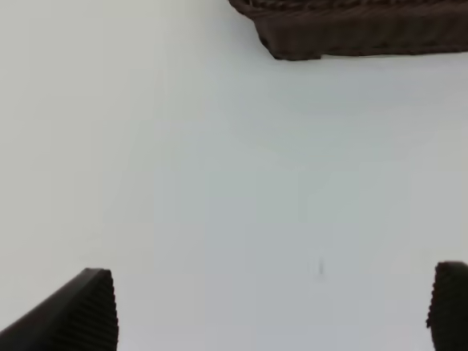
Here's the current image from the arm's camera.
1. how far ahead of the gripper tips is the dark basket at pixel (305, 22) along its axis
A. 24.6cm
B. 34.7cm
A
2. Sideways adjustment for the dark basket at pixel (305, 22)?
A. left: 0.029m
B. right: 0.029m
B
